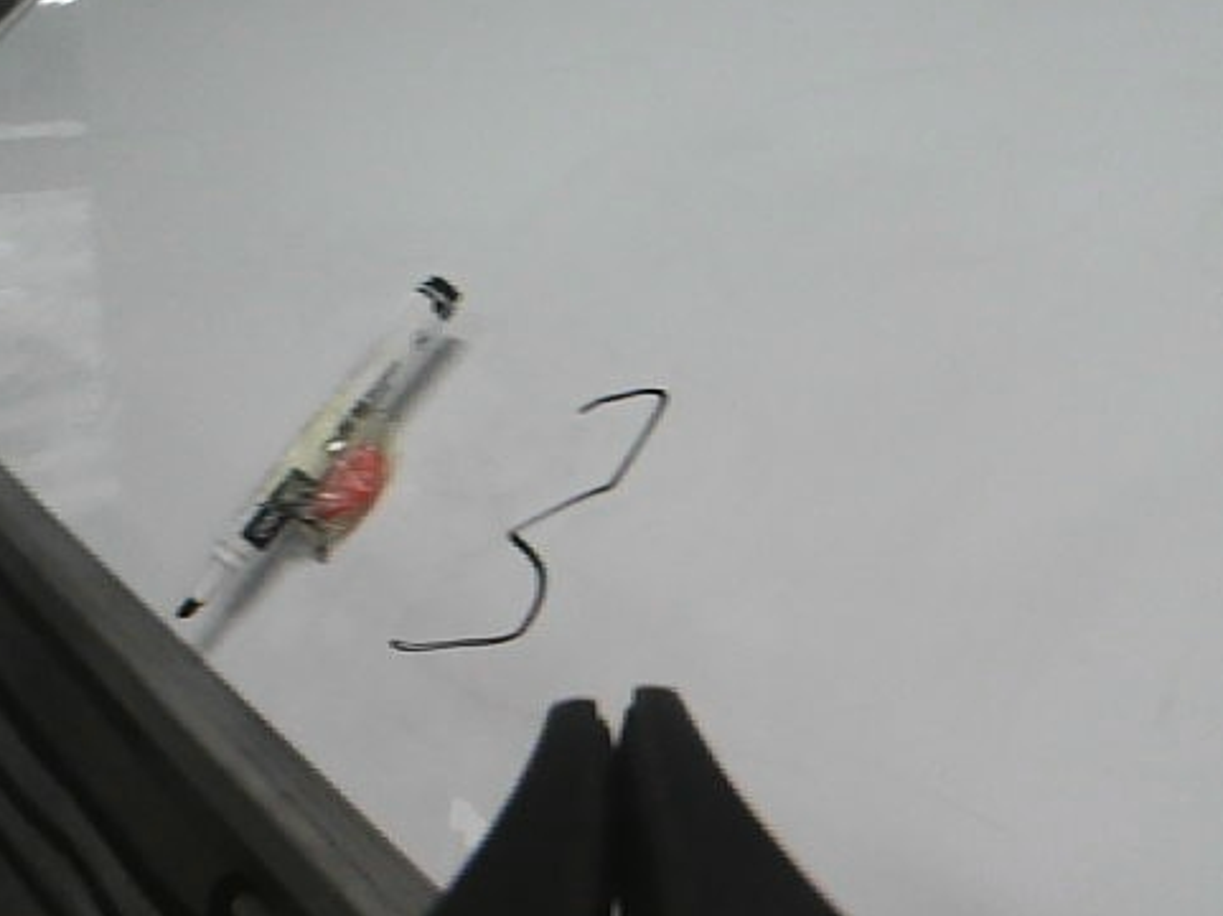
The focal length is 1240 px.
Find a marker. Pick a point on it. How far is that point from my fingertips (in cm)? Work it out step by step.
Where the fingertips would meet: at (627, 787), depth ≈ 11.7 cm
Marker: at (331, 474), depth ≈ 41.0 cm
Forward = object depth − fingertip depth = 41.0 − 11.7 = 29.3 cm
Right of the fingertips ≈ -9.6 cm
Down from the fingertips ≈ -2.4 cm
Total distance = √(forward² + right² + down²) = √(29.3² + (-9.6)² + (-2.4)²) = 30.9 cm
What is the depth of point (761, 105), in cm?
43.2
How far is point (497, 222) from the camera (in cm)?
46.8
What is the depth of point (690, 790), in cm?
9.4
